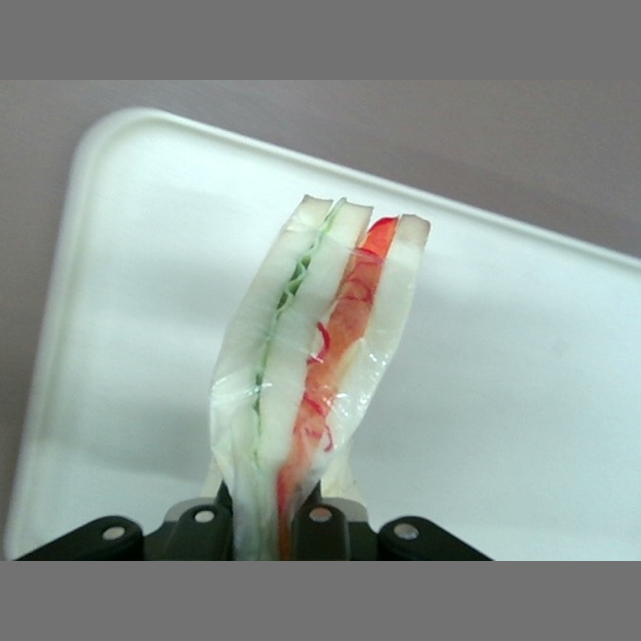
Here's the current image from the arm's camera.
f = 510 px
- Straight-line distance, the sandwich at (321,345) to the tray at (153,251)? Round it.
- around 15 cm
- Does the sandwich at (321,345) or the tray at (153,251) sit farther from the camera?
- the tray
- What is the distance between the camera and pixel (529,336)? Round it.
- around 27 cm
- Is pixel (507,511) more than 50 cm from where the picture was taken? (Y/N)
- N
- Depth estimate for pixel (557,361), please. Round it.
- around 28 cm
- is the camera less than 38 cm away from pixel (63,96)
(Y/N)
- Y
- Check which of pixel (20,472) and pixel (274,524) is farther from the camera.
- pixel (20,472)
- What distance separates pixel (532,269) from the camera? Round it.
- around 26 cm
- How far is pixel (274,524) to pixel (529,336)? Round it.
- around 20 cm
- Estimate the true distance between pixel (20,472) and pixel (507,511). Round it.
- around 27 cm
